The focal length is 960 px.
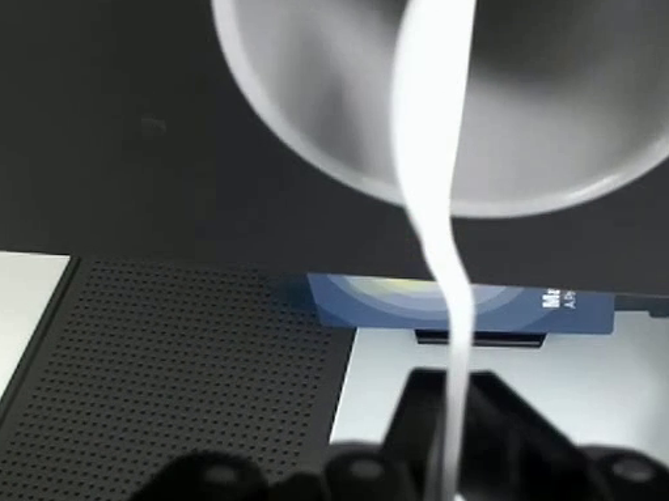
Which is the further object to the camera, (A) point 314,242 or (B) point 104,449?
(B) point 104,449

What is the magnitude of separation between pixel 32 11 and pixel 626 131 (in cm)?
23.3

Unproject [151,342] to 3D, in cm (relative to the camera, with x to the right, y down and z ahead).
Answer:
(-17.3, 8.7, 89.3)

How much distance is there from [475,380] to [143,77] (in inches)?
8.72

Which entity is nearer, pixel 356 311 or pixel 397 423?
pixel 397 423

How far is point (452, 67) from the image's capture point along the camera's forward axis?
0.148 metres

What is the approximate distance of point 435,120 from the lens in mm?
149

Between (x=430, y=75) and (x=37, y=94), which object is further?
(x=37, y=94)

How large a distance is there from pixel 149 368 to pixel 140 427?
0.205 ft

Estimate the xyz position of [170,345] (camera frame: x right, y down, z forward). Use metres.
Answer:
(-0.153, 0.090, 0.885)

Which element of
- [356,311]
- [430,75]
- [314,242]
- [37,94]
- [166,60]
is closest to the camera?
[430,75]

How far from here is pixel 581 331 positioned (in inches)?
30.65

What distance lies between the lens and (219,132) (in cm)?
35.9

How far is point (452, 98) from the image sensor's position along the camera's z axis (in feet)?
0.489

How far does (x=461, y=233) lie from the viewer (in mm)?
370

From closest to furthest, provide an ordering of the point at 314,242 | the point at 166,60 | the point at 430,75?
the point at 430,75, the point at 166,60, the point at 314,242

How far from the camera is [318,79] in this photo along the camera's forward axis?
0.187 metres

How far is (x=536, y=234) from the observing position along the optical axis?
1.189ft

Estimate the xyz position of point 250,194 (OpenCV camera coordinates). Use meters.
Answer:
(-0.033, -0.022, 0.379)

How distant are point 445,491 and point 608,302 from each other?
2.094 feet

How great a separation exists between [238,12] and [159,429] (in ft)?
2.324

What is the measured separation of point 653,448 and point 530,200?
66.4cm

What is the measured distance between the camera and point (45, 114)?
37.0 centimetres
